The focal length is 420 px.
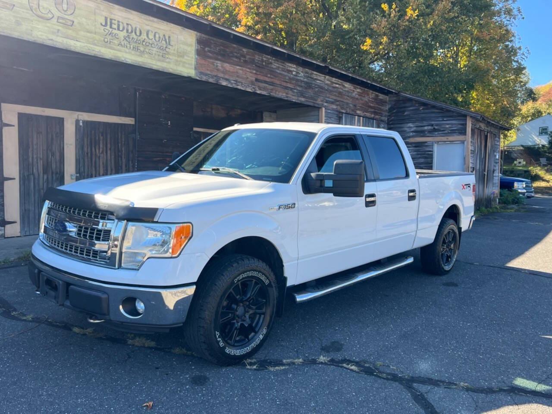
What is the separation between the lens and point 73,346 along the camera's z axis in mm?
3574

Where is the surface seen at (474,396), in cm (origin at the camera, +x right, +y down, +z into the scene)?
(144, 138, 309)

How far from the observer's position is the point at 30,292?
4891 millimetres

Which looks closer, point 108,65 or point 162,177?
point 162,177

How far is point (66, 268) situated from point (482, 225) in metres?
11.8

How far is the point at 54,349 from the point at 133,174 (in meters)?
1.69

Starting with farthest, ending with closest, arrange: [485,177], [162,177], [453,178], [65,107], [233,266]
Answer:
[485,177] → [65,107] → [453,178] → [162,177] → [233,266]

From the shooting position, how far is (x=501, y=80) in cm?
2708

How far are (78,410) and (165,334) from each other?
123 centimetres

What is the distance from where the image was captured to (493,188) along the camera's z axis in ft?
59.1

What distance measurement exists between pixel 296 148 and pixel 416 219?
7.30ft

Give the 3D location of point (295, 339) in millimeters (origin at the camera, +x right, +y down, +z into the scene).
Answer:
(178, 1227, 3920)

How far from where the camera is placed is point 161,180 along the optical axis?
3754 millimetres

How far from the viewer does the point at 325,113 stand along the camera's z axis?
38.1 ft

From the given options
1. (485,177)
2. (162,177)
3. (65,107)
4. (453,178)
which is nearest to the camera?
(162,177)

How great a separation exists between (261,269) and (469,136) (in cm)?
1294

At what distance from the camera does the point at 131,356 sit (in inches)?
136

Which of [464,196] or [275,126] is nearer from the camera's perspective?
[275,126]

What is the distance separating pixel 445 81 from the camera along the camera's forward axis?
19.8 metres

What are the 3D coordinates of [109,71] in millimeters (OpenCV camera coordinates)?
(-3052, -2476, 7758)

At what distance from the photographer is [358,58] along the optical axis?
770 inches

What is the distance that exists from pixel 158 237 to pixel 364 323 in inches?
97.4

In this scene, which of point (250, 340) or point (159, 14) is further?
point (159, 14)
